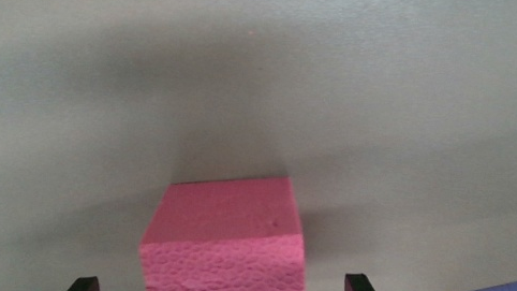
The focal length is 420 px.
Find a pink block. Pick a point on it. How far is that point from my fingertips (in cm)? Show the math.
Where the fingertips would meet: at (223, 282), depth ≈ 16.4 cm
Pink block: at (222, 253), depth ≈ 15.1 cm
Ahead = object depth − fingertip depth = 15.1 − 16.4 = -1.3 cm
Right of the fingertips ≈ 0.1 cm
Down from the fingertips ≈ -1.5 cm
Straight-line distance = √(ahead² + right² + down²) = √((-1.3)² + 0.1² + (-1.5)²) = 2.0 cm
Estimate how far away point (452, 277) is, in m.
0.214
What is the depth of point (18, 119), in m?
0.198
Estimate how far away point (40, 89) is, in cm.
19.5
